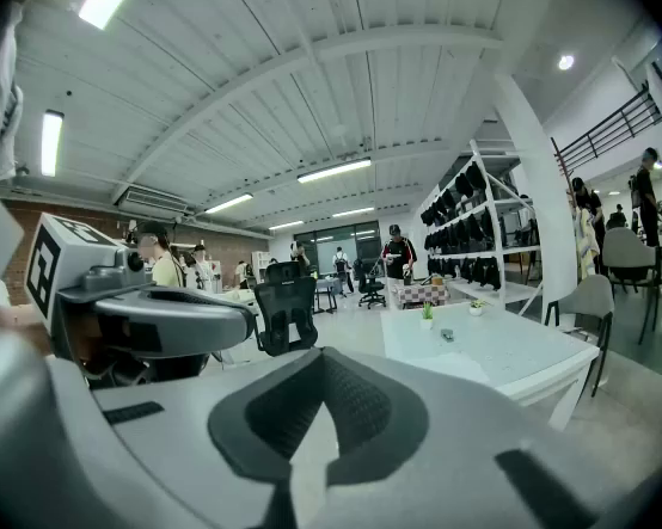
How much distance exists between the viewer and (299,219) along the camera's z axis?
484.6 cm

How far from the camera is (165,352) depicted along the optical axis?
0.231 ft

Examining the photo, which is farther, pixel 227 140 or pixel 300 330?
pixel 227 140

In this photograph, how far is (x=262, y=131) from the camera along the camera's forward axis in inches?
75.57

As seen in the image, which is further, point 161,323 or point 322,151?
point 322,151

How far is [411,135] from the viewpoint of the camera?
2.311 m

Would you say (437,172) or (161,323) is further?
(437,172)

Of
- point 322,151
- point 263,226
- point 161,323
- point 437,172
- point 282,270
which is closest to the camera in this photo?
point 161,323

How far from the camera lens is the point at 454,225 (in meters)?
1.899

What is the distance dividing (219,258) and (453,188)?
5.055 meters

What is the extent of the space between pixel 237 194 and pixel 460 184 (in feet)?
12.347

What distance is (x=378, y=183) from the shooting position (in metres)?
4.062

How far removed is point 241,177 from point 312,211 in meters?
2.203

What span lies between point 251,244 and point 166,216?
2.517 meters

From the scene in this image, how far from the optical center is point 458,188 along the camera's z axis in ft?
4.948

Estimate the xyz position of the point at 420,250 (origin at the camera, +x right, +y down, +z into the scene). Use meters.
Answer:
(2.776, -0.433, 5.316)

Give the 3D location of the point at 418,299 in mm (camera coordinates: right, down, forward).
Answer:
(1165, 462, 2256)

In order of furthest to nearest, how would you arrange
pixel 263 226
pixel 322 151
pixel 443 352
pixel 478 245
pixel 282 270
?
pixel 263 226 → pixel 322 151 → pixel 478 245 → pixel 282 270 → pixel 443 352

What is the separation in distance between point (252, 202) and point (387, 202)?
3.682 meters

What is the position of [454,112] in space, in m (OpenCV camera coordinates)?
(1.733, -2.048, 1.737)

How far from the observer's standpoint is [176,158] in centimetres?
185.6

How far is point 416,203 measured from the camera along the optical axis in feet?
16.175

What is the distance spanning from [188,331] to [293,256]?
159.78 inches
